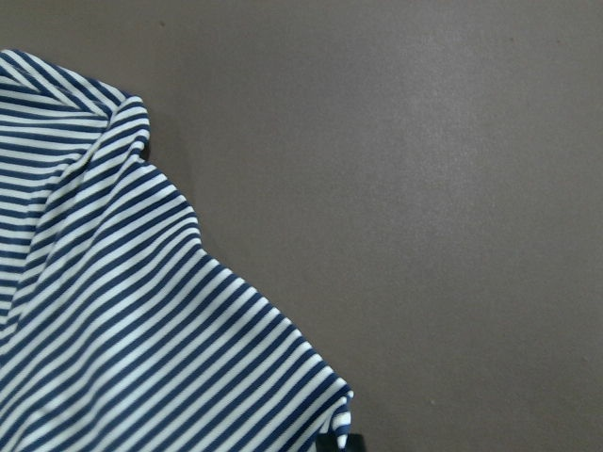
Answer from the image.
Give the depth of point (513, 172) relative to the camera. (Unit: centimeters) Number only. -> 19
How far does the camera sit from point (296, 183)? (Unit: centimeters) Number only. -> 19
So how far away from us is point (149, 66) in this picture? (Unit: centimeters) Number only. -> 22
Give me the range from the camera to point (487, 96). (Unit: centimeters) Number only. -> 20
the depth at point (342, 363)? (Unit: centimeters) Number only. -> 17
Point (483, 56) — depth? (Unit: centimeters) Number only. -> 20
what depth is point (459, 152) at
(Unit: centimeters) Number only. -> 19
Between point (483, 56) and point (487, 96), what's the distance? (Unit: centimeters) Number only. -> 2
